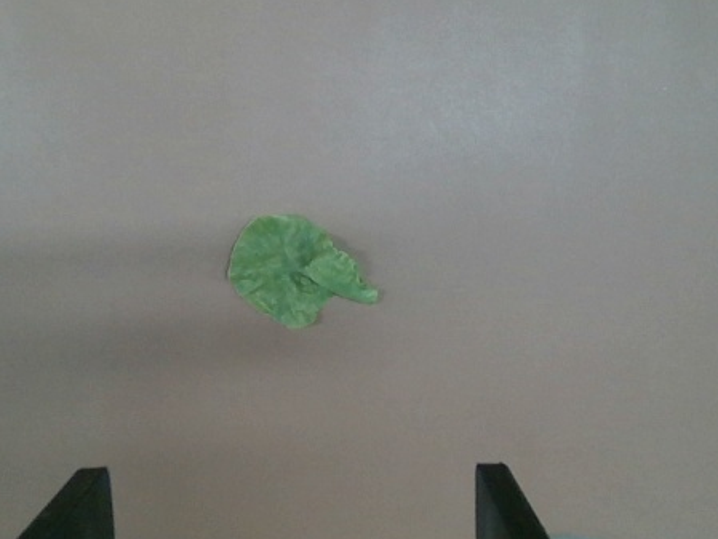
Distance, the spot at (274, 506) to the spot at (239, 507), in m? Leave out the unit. 0.038
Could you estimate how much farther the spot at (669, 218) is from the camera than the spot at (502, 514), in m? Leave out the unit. 0.477
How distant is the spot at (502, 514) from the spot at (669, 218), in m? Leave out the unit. 0.557
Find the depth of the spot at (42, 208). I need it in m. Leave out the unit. 0.607
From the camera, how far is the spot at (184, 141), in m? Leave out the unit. 0.594
